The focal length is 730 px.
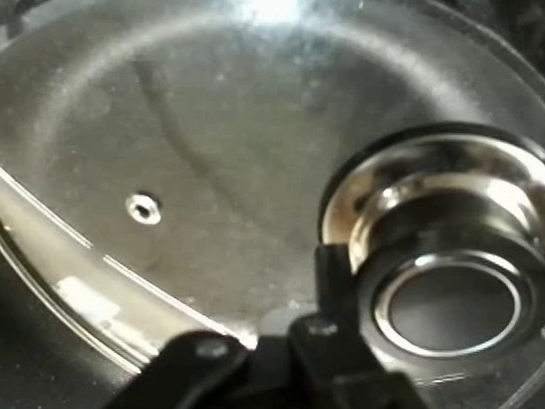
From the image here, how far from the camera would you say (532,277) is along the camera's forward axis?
156mm

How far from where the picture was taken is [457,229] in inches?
6.12

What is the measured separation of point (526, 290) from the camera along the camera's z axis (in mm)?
157

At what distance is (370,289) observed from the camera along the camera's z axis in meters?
0.159

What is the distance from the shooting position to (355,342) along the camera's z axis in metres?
0.120

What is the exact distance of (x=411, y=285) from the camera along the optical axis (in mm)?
157

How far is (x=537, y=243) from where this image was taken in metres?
0.163
